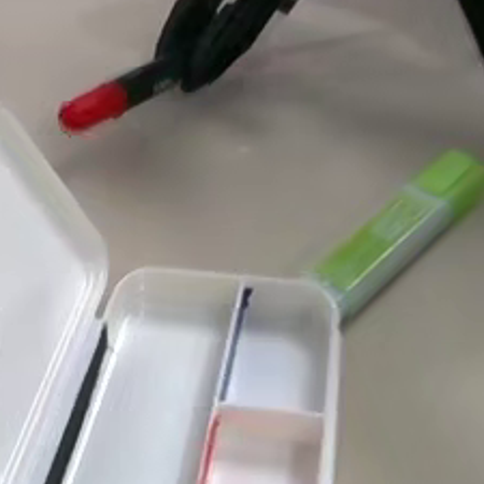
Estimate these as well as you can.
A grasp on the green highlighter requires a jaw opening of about twenty-three millimetres.
